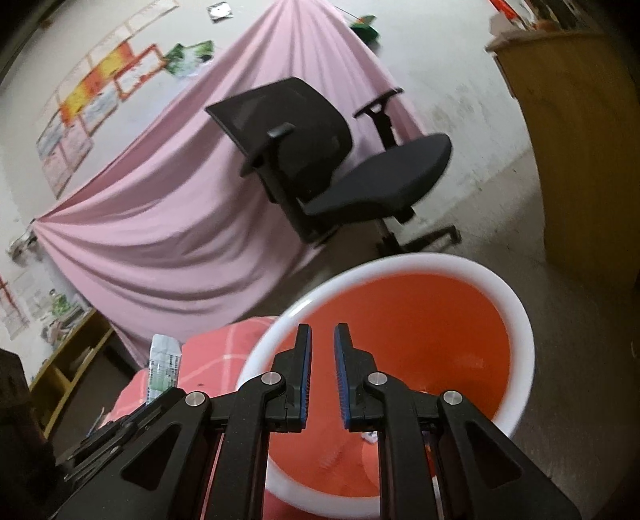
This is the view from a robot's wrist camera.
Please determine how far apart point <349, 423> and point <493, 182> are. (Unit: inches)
I'd say 64.9 in.
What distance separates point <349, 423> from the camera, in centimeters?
6.6 cm or so.
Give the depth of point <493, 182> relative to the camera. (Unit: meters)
Close to 1.172 m.
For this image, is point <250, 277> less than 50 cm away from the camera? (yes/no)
no
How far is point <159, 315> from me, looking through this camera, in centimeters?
It's about 96.2 cm away.
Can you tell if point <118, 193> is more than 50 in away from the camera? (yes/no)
no
